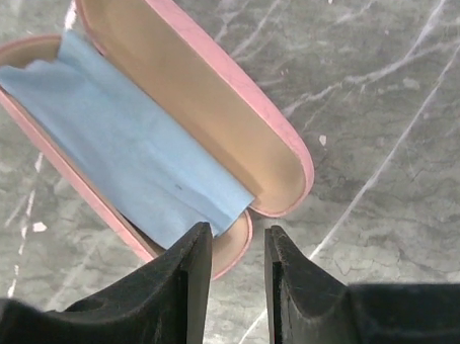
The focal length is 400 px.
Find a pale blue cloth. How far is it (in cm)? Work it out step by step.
Location: (142, 161)
Endpoints: (38, 60), (218, 234)
Size in pixels = sqrt((218 - 38)^2 + (234 - 60)^2) = 250 px
True size ≈ 13.2 cm
Depth = focal length * true size / size in pixels = 400 * 13.2 / 250 = 21.1 cm
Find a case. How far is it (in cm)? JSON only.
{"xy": [136, 25], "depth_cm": 21.4}
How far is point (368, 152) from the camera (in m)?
0.214
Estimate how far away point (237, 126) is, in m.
0.206
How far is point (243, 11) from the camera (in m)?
0.221
